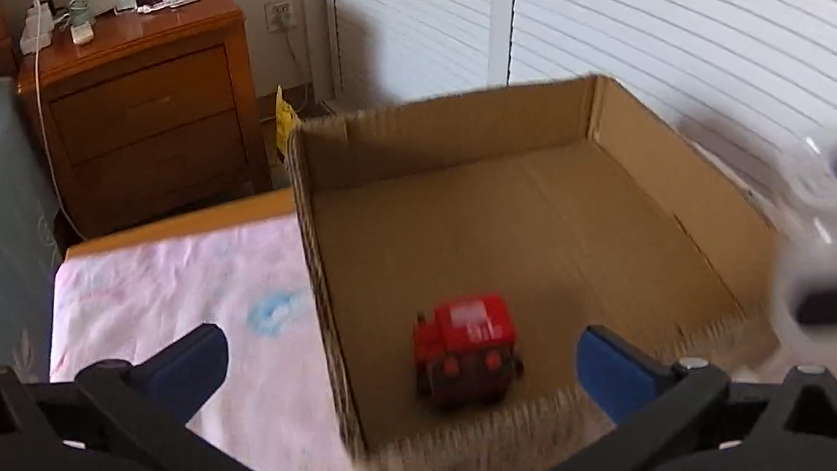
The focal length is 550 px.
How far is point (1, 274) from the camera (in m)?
0.562
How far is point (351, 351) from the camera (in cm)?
29.1
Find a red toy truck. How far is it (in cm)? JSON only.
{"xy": [467, 361], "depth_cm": 25.2}
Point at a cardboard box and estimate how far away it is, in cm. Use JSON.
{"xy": [561, 200], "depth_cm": 38.8}
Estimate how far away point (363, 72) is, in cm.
143.0
